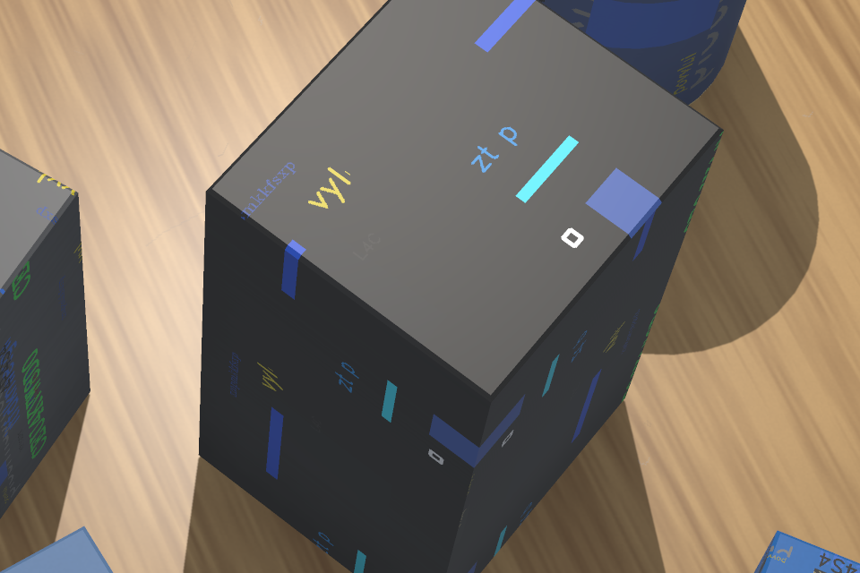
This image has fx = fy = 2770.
* **more distant: the surface at 150,572 or the box at 439,277:** surface at 150,572
* **the surface at 554,540 camera distance (cm):** 60.9
* **measured distance the box at 439,277 to the surface at 98,151 (cm):** 17.0
* **measured depth of the surface at 17,195 (cm):** 52.8
* **3D dist the surface at 702,361 to the surface at 507,47 (cm):** 13.9
